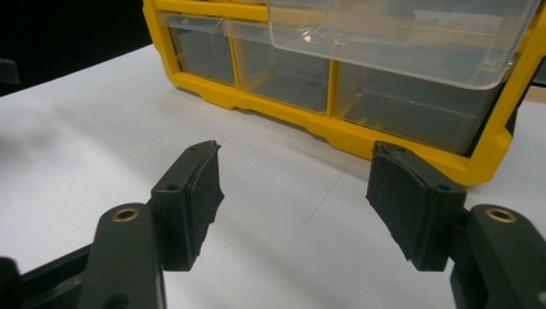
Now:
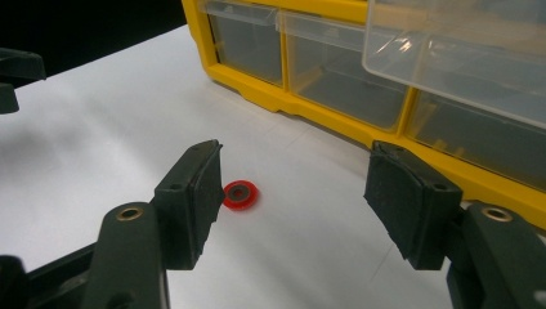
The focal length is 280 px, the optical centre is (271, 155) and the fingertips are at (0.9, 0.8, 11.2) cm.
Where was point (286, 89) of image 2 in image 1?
[239, 88]
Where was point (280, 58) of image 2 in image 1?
[231, 60]
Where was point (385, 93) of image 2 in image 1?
[322, 87]
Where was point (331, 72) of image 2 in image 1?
[279, 74]
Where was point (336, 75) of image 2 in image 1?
[283, 76]
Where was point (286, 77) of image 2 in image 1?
[238, 77]
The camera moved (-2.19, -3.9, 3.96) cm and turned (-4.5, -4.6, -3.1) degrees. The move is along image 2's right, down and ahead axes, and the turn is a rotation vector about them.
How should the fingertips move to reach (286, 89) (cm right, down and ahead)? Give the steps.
Same point in image 1: (239, 88)
Lens distortion: small
With the camera's turn undone = (239, 88) rotated by (4.5, 4.6, 3.1) degrees = (265, 64)
Parallax in y = 64 - 89 = -25 px
Pixels from centre = 64 - 155 = -91 px
Depth = (focal length * move down - pixels from centre * move ahead) / parallax = (280 * (-3.9) - (-91) * 3.96) / (-25) = (-1092 - (-360.36)) / (-25) = -731.64 / (-25) = 29.3 cm
Right of the camera = (x - centre x) * depth / focal length = (286 - 271) * 29.3 / 280 = 1.6 cm
Down from the camera = (y - centre y) * depth / focal length = (89 - 155) * 29.3 / 280 = -6.9 cm
Offset = (right, down, depth) - fingertips = (1.6, -6.9, 29.3) - (0.9, 0.8, 11.2) = (0.7, -7.7, 18.1) cm
Would the fingertips close on that exact spot? no
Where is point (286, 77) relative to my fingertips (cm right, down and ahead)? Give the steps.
Same point in image 1: (238, 77)
Lens distortion: small
With the camera's turn undone = (238, 77) rotated by (4.5, 4.6, 3.1) degrees = (265, 52)
Parallax in y = 52 - 77 = -25 px
Pixels from centre = 52 - 155 = -103 px
Depth = (focal length * move down - pixels from centre * move ahead) / parallax = (280 * (-3.9) - (-103) * 3.96) / (-25) = (-1092 - (-407.88)) / (-25) = -684.12 / (-25) = 27.4 cm
Right of the camera = (x - centre x) * depth / focal length = (286 - 271) * 27.4 / 280 = 1.5 cm
Down from the camera = (y - centre y) * depth / focal length = (77 - 155) * 27.4 / 280 = -7.6 cm
Offset = (right, down, depth) - fingertips = (1.5, -7.6, 27.4) - (0.9, 0.8, 11.2) = (0.6, -8.4, 16.2) cm
Would the fingertips close on that exact spot? no
